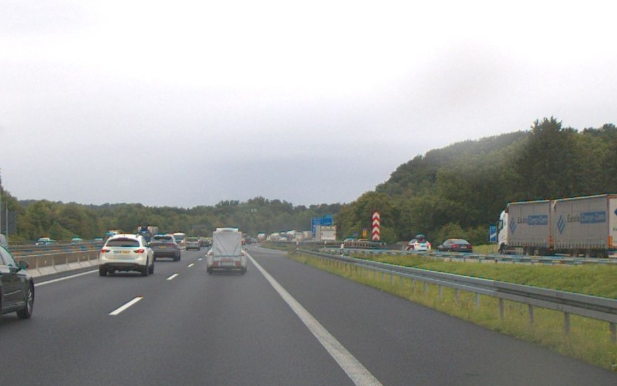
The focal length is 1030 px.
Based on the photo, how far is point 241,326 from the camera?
59.4 feet

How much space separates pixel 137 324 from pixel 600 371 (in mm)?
8816

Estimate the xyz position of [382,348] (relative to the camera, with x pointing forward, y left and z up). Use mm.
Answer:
(14856, -1071, -2132)

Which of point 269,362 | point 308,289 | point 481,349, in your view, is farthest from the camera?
point 308,289

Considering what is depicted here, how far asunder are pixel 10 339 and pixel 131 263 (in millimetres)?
25012

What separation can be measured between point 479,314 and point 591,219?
1876 inches

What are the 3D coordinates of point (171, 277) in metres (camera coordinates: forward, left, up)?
(39.47, 5.28, -3.10)

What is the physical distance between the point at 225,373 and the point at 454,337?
5.92 metres

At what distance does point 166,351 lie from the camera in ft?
45.5

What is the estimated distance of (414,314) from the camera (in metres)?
21.8

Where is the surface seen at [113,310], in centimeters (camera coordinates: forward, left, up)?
(2154, 414, -236)

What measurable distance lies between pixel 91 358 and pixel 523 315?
1030 cm

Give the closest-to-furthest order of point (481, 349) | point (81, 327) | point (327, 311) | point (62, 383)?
point (62, 383)
point (481, 349)
point (81, 327)
point (327, 311)

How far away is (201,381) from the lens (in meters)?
11.0

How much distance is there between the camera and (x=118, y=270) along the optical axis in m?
40.5

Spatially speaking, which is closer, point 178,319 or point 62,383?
point 62,383

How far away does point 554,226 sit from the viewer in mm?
71375

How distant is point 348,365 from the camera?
41.3ft

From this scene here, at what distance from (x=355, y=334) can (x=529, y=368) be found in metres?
4.76

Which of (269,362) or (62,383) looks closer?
(62,383)

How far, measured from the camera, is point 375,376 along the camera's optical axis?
38.1 feet

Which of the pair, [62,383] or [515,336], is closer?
[62,383]

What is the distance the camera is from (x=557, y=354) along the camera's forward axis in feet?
46.7
